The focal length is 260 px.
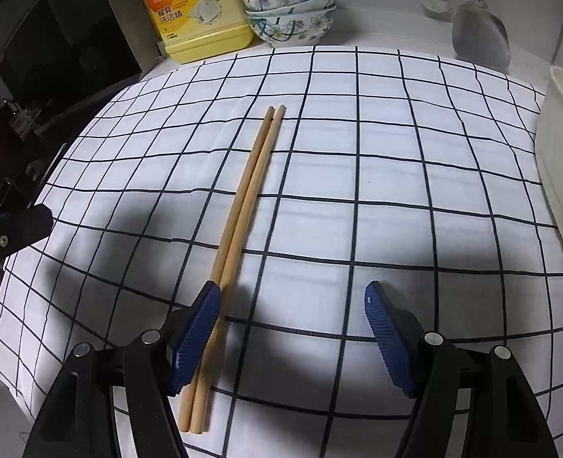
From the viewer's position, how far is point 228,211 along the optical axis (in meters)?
0.16

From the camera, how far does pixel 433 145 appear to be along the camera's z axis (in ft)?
0.53

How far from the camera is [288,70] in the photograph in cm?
23.3

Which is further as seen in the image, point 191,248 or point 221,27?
point 221,27

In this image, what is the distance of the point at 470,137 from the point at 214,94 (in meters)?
0.25

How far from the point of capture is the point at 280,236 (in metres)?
0.15

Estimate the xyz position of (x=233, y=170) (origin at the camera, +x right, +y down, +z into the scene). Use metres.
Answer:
(-0.034, -0.041, 0.176)

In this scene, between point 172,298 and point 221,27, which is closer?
point 172,298

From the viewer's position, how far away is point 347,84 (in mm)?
211

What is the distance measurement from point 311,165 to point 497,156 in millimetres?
158

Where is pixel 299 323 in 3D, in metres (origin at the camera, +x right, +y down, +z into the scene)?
(0.009, 0.047, 0.121)

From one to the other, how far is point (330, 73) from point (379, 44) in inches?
5.46

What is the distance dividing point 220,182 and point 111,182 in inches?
4.95

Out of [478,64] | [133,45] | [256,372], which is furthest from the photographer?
[133,45]

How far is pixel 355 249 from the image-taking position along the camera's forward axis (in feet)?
0.44

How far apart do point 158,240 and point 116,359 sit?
10.3 centimetres

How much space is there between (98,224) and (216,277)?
13.4cm

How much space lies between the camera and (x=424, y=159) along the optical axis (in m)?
0.16

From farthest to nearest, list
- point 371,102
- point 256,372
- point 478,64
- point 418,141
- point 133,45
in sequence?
point 133,45, point 478,64, point 371,102, point 418,141, point 256,372

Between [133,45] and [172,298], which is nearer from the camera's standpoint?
[172,298]

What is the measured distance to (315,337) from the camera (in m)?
0.12

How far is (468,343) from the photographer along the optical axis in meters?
0.10

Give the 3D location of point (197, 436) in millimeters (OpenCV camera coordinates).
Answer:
(-46, 109, 96)
